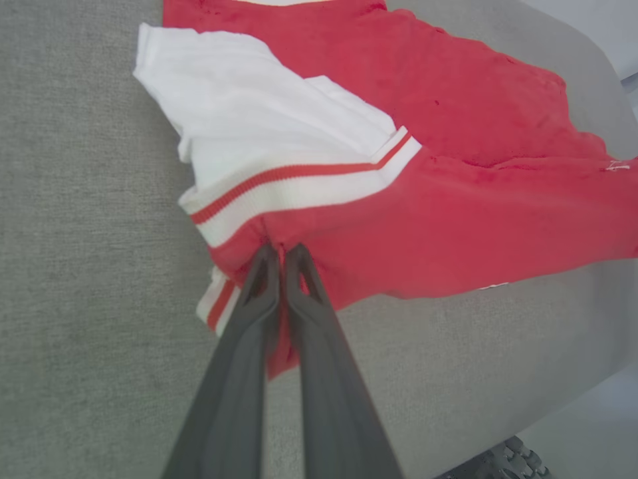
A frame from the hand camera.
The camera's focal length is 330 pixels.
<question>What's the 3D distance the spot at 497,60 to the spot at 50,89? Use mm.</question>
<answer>375 millimetres.</answer>
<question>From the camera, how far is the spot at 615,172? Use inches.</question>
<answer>11.6 inches.</answer>
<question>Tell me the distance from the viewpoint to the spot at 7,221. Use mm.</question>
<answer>138 millimetres.</answer>
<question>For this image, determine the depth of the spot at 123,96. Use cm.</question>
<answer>17.0 centimetres.</answer>
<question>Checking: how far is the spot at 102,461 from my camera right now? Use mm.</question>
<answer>142 millimetres.</answer>
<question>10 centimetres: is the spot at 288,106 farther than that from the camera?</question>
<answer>Yes.</answer>
